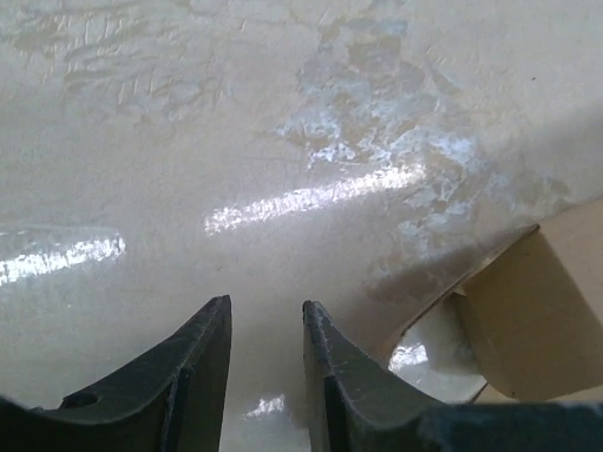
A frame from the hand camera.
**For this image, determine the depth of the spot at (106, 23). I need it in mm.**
212 millimetres

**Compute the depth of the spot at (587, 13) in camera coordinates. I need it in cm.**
26.3 centimetres

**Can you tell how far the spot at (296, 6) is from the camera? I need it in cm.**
23.1 centimetres

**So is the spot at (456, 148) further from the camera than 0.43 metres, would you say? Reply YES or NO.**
NO

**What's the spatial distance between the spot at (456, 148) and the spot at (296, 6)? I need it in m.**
0.108 metres

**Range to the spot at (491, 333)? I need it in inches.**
7.6 inches

